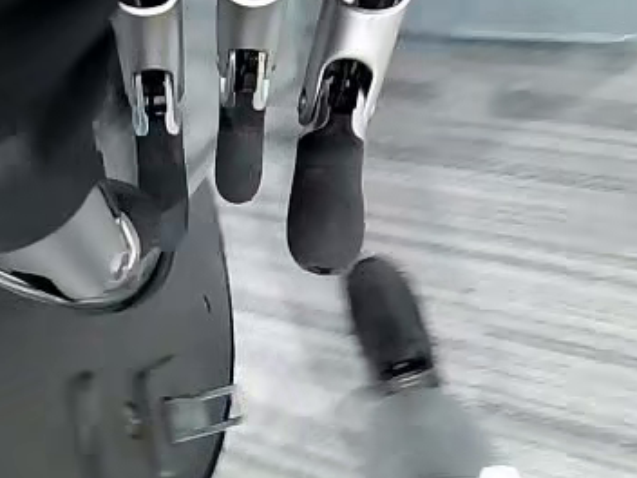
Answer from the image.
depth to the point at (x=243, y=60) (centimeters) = 14
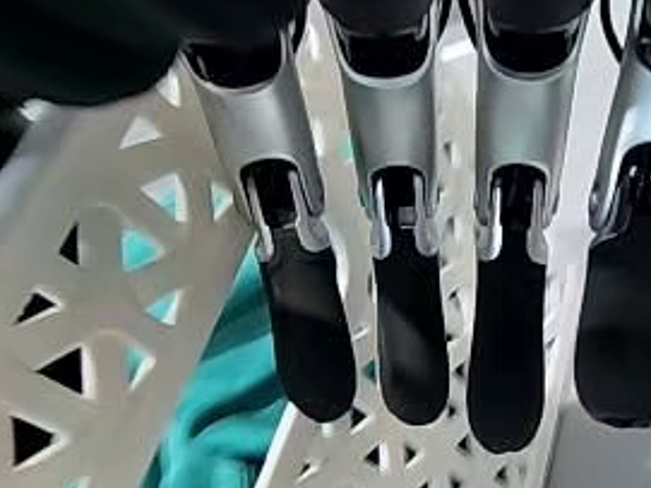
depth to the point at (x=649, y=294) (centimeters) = 10
